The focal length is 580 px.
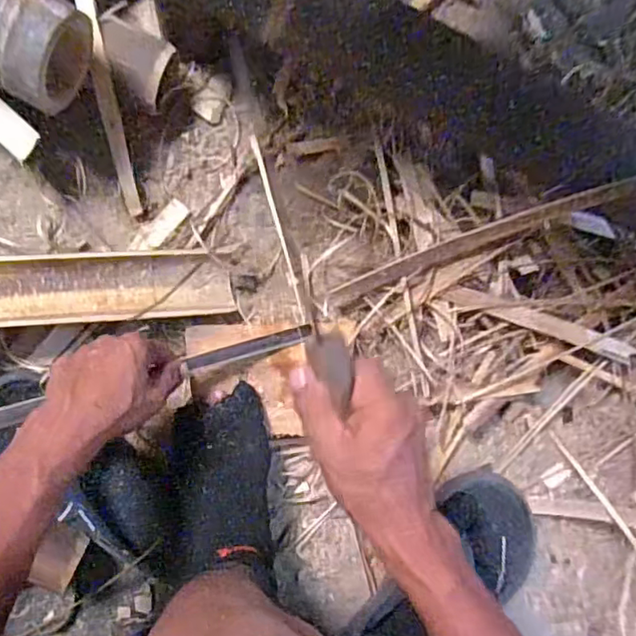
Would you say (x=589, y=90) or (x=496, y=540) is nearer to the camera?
(x=496, y=540)

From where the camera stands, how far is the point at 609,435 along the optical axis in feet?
2.167

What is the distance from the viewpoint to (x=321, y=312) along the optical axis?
0.634m

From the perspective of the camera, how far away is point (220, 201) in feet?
2.065

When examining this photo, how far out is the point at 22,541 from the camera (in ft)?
1.075

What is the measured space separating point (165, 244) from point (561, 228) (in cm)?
38.7

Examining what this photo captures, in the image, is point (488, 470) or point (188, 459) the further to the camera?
point (488, 470)

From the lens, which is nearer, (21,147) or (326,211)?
(21,147)

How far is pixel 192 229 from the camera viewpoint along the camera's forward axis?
603mm

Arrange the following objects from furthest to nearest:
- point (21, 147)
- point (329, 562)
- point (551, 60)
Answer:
point (551, 60)
point (329, 562)
point (21, 147)

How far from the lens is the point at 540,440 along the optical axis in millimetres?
655

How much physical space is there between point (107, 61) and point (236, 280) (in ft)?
0.756

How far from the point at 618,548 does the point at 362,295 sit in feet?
1.257

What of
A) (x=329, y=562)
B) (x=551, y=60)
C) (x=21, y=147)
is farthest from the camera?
(x=551, y=60)

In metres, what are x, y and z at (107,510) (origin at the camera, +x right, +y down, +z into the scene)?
(-0.215, 0.195, 0.537)

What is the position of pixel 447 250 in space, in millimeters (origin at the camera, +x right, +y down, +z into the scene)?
(113, -54, 601)

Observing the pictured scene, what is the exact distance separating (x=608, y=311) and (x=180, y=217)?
1.438ft

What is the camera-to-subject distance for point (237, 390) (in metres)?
0.556

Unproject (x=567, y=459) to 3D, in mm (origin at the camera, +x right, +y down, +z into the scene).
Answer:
(254, 156, 649)

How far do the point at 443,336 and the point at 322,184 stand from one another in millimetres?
198

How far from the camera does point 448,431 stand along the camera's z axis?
2.061 ft

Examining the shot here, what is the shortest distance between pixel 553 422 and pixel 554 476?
0.192 ft

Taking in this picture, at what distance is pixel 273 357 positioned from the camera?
582 millimetres
